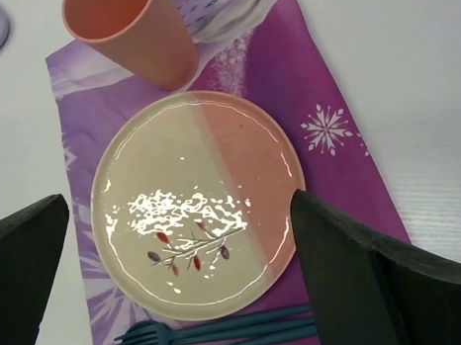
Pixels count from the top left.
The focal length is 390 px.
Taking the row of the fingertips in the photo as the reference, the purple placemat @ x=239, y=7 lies above it.
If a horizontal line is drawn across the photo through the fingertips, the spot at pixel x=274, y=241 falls below it.
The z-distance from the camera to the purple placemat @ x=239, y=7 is 0.395 m.
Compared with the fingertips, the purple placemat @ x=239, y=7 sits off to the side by 0.055 m to the right.
